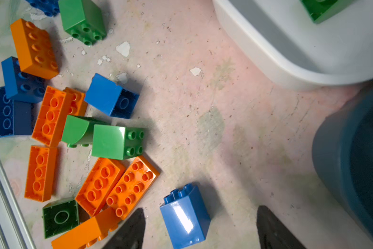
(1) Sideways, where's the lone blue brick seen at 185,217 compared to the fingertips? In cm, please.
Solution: Left: 1.1 cm.
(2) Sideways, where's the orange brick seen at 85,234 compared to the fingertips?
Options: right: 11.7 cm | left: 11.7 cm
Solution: left: 11.7 cm
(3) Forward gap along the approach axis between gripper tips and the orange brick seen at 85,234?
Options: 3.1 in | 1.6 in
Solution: 1.6 in
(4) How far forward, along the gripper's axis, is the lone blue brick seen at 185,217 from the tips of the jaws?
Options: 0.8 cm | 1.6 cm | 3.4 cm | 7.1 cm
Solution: 3.4 cm
